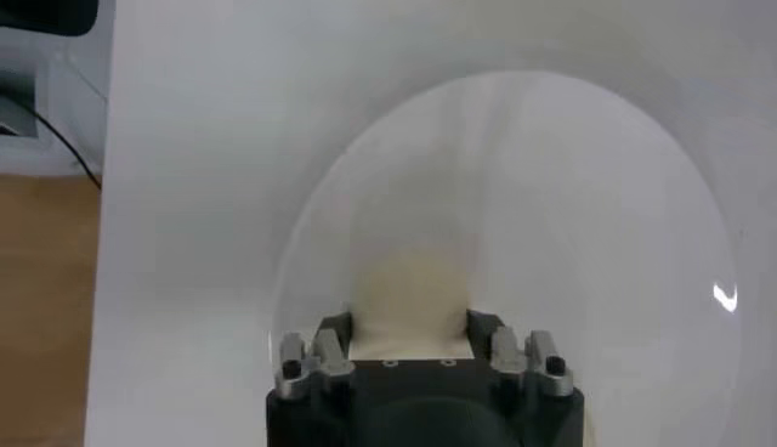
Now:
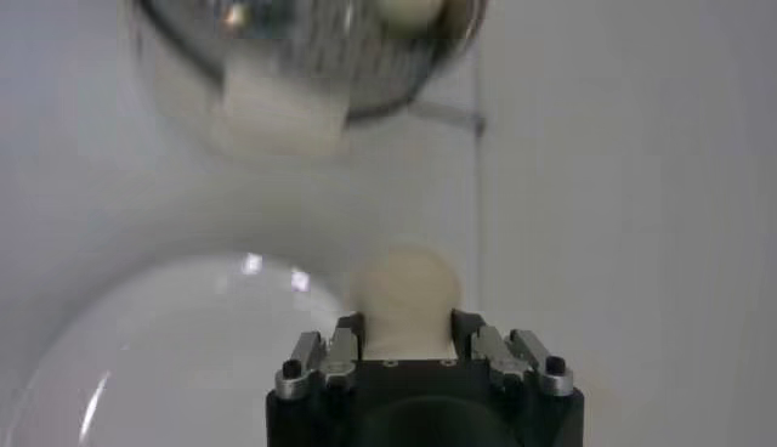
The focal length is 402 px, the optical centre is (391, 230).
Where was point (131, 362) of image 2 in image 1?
[407, 238]
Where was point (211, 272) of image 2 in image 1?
[512, 111]
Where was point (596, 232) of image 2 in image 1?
out of view
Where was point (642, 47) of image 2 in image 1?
out of view
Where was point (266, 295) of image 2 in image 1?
[584, 157]
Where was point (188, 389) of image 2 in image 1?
[478, 288]
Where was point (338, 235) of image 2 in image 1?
[680, 72]
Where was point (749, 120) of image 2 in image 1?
out of view
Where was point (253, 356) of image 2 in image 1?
[562, 250]
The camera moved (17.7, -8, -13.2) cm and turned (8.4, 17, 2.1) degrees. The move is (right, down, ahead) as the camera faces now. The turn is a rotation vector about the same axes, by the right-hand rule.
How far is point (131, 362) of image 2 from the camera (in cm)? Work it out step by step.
Match in image 1: (407, 238)
Lens distortion: small
Without the rotation = (407, 238) rotated by (-8.4, -17, -2.1) degrees = (286, 301)
Parallax in x = 286 - 131 = 155 px
Pixels from centre = 286 - 391 = -105 px
Depth = (focal length * move right - pixels from centre * move ahead) / parallax = (402 * 17.7 - (-105) * (-13.2)) / 155 = (7115.4 - 1386) / 155 = 5729.4 / 155 = 37.0 cm
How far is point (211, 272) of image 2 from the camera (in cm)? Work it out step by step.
Match in image 1: (512, 111)
Lens distortion: small
Without the rotation = (512, 111) rotated by (-8.4, -17, -2.1) degrees = (384, 175)
Parallax in x = 384 - 211 = 173 px
Pixels from centre = 384 - 391 = -7 px
Depth = (focal length * move right - pixels from centre * move ahead) / parallax = (402 * 17.7 - (-7) * (-13.2)) / 173 = (7115.4 - 92.4) / 173 = 7023 / 173 = 40.6 cm
